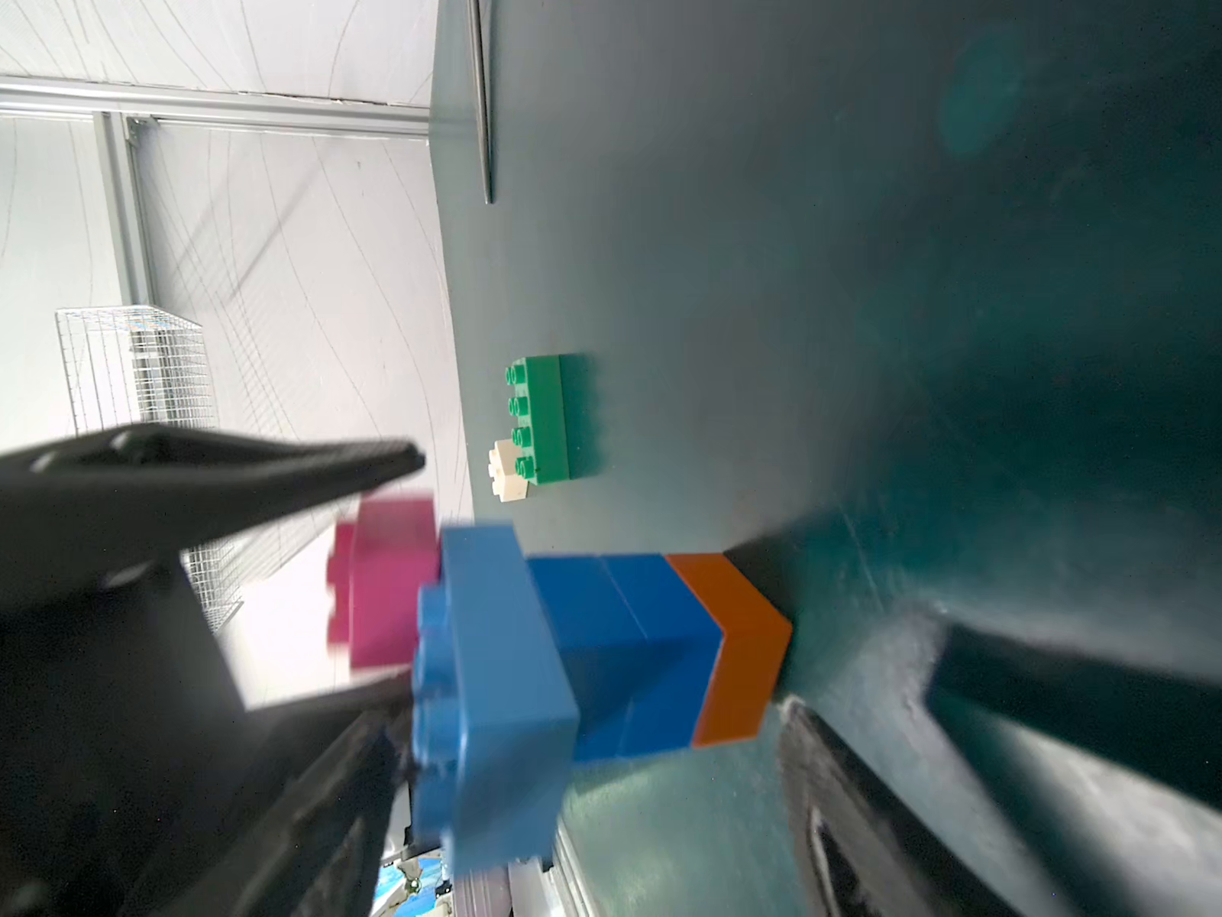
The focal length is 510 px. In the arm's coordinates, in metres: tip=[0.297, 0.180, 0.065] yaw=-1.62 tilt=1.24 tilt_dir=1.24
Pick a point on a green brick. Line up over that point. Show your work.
Green brick: pixel (533, 374)
Spot straight below the gripper: (824, 679)
Offset right in the picture ≈ -0.186 m
Offset up in the picture ≈ 0.052 m
Picture right, in the arm's axes = (cos(yaw), sin(yaw)) = (cos(-1.62), sin(-1.62)) = (-0.049, -0.999)
Picture up, in the arm's axes = (-sin(yaw), cos(yaw)) = (0.999, -0.049)
Move = offset right × picture right + offset up × picture up = -0.186 × (-0.049, -0.999) + 0.052 × (0.999, -0.049) = (0.061, 0.183) m
Target = tip + move = (0.297, 0.180) + (0.061, 0.183) = (0.358, 0.363) m
Length of the move = √(0.061² + 0.183²) = 0.193 m
Lined up already (within 0.02 m)? 0.193 ≥ 0.02, so no
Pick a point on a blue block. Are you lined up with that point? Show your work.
Blue block: pixel (497, 717)
Spot straight below the gripper: (824, 679)
Offset right in the picture ≈ 0.007 m (as if seen from straight overhead; perspective puts the point's pixel left of the landing spot)
Offset up in the picture ≈ 0.014 m (as if seen from straight overhead; perspective puts the point's pixel below the landing spot)
Picture right, in the arm's axes = (cos(yaw), sin(yaw)) = (cos(-1.62), sin(-1.62)) = (-0.049, -0.999)
Picture up, in the arm's axes = (-sin(yaw), cos(yaw)) = (0.999, -0.049)
Move = offset right × picture right + offset up × picture up = 0.007 × (-0.049, -0.999) + 0.014 × (0.999, -0.049) = (0.014, -0.008) m
Target = tip + move = (0.297, 0.180) + (0.014, -0.008) = (0.311, 0.172) m
Length of the move = √(0.014² + (-0.008)²) = 0.016 m
Lined up (within 0.02 m)? 0.016 < 0.02, so yes
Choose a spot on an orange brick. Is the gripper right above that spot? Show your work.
Orange brick: pixel (757, 632)
Spot straight below the gripper: (824, 679)
Offset right in the picture ≈ -0.009 m
Offset up in the picture ≈ 0.009 m
Picture right, in the arm's axes = (cos(yaw), sin(yaw)) = (cos(-1.62), sin(-1.62)) = (-0.049, -0.999)
Picture up, in the arm's axes = (-sin(yaw), cos(yaw)) = (0.999, -0.049)
Move = offset right × picture right + offset up × picture up = -0.009 × (-0.049, -0.999) + 0.009 × (0.999, -0.049) = (0.009, 0.009) m
Target = tip + move = (0.297, 0.180) + (0.009, 0.009) = (0.306, 0.189) m
Length of the move = √(0.009² + 0.009²) = 0.013 m
Lined up (within 0.02 m)? 0.013 < 0.02, so yes
